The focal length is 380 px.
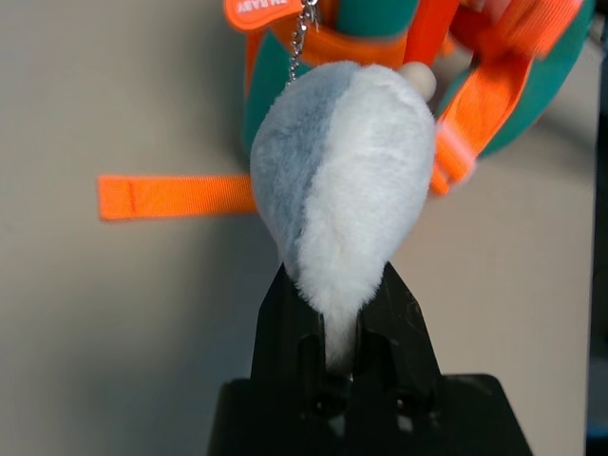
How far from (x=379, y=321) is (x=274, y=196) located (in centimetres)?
4.0

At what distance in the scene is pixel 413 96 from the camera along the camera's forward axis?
0.10 m

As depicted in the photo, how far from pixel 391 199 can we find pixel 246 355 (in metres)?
0.11

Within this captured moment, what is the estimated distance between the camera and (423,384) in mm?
67

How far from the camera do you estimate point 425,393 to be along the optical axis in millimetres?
65

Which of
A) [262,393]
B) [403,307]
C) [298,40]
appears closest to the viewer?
[262,393]

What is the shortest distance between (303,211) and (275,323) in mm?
26

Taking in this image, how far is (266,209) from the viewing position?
0.320 ft

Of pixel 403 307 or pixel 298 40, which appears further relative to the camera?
pixel 298 40

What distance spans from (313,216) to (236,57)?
0.22 metres

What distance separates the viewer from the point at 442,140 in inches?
6.49

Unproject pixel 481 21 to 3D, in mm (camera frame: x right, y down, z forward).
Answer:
(80, -95, 170)

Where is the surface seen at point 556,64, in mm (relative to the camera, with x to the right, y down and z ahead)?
(125, -82, 186)

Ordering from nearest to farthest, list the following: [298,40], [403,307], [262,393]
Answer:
[262,393]
[403,307]
[298,40]

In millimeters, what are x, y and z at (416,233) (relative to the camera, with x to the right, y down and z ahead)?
(70, 2, 237)

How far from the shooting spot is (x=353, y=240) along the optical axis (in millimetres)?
87

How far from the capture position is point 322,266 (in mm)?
87

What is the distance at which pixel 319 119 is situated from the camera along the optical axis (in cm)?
9.1

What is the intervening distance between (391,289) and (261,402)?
4.4cm

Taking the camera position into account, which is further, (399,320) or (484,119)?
(484,119)

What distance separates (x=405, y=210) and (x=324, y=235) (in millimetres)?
22

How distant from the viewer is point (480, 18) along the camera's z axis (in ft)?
0.56

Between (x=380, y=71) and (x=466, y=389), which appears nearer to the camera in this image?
(x=466, y=389)
